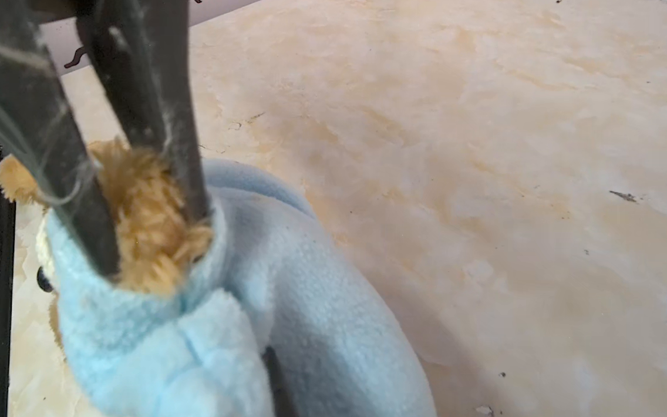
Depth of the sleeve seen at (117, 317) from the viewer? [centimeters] It's 7.2 cm away.
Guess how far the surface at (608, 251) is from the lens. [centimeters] 29.4 cm, roughly.
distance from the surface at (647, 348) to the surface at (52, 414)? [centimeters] It's about 32.1 cm.
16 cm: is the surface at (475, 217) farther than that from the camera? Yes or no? yes
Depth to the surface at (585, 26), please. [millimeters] About 483 mm from the camera.
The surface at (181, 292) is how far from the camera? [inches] Around 3.0 in.
